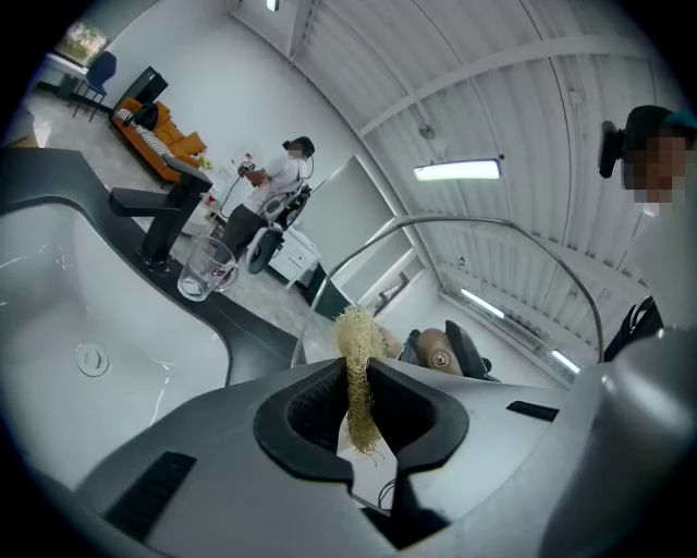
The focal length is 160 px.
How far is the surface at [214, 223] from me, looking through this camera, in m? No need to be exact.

1.95 m.

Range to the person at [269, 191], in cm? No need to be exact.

111 cm.

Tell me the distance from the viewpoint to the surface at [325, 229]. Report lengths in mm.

3058 mm.

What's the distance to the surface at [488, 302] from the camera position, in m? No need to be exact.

3.07 m.

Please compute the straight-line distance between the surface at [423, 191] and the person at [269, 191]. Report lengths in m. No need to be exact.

2.61 m.

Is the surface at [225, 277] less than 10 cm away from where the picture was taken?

No.

